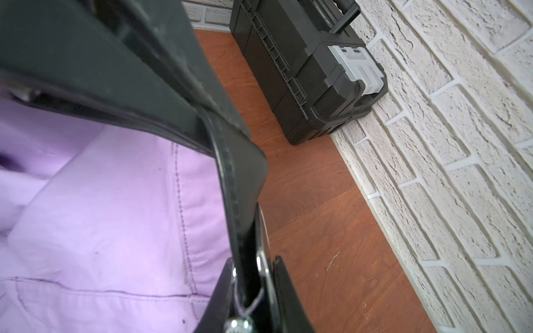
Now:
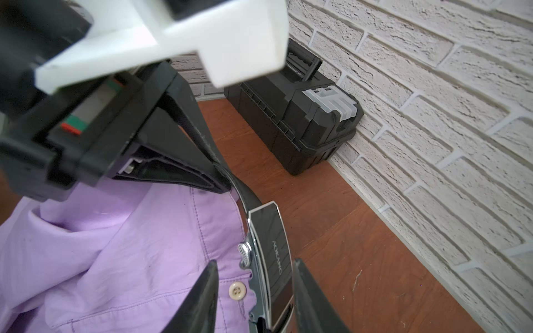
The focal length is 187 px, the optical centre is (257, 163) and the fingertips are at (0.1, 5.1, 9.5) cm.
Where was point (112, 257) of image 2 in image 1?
[40, 224]
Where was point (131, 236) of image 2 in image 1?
[70, 198]
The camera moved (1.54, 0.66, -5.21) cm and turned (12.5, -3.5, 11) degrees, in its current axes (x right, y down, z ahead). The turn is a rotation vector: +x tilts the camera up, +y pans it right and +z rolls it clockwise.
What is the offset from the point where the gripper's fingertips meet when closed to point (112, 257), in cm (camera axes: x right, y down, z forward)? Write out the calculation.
In image 1: (40, 224)
Lens distortion: small
Without the rotation = (40, 224) rotated by (-12.5, 3.5, -11) degrees = (60, 311)
Shift in y = 311 - 257 = 54 px
Pixels from centre = 311 - 163 = 148 px
Depth = (focal length * move down - pixels from centre * move ahead) / shift = (187 * 0.66 - 148 * (-5.21)) / 54 = (123.42 - (-771.08)) / 54 = 894.5 / 54 = 16.6 cm
Right of the camera: about -12.9 cm
Down from the camera: about 7.8 cm
Offset = (right, down, depth) - fingertips = (-12.9, 7.8, 16.6) - (0.1, 5.1, 9.5) = (-13.0, 2.7, 7.1) cm
Between the fingers? no
